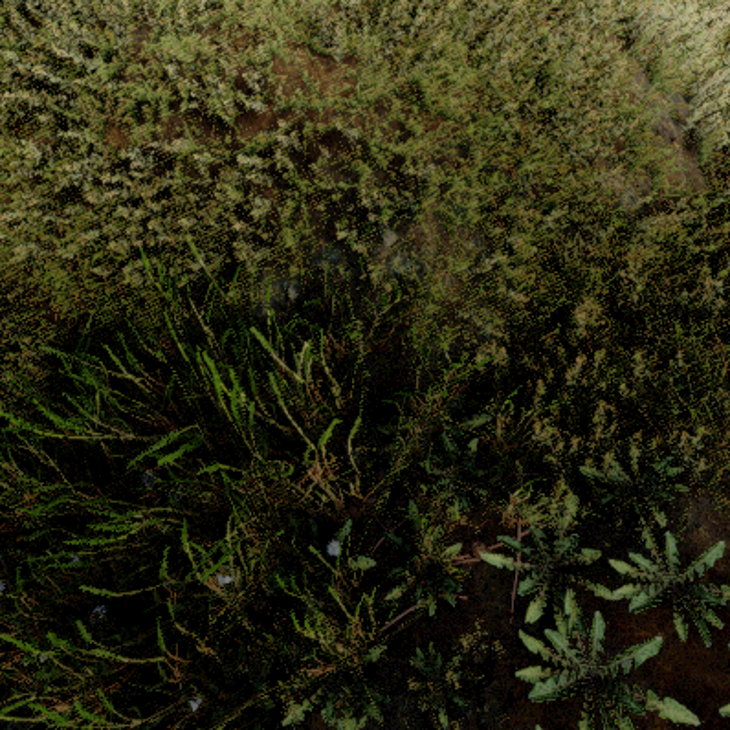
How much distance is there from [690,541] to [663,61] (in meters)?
1.90

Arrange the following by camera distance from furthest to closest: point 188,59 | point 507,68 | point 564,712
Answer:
point 507,68 > point 188,59 > point 564,712

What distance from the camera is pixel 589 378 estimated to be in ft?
6.06

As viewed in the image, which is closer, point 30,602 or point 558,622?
point 558,622

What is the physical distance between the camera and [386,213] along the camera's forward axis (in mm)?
2012

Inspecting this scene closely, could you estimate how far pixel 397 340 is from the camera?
6.66 feet

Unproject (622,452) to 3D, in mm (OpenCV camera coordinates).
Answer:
(771, 244, 1877)

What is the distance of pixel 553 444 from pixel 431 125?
3.70 ft

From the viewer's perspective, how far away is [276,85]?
1.87 metres

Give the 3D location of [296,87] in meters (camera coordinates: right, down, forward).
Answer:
(-0.24, -0.98, 1.92)

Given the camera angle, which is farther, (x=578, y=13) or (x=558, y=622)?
(x=578, y=13)

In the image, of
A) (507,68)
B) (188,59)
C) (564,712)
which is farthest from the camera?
(507,68)

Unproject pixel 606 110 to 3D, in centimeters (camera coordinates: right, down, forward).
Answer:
(85, -91, 203)

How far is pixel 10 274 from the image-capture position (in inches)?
81.8

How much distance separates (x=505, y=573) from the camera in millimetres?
1753

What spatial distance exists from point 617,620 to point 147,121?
2.08 meters

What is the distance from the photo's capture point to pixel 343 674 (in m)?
1.66

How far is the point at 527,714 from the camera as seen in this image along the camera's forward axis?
5.13 ft

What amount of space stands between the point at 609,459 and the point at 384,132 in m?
1.24

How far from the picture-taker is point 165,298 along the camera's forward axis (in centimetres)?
202

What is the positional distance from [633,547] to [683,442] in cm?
32

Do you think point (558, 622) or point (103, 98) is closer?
point (558, 622)

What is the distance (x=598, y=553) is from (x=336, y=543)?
27.8 inches
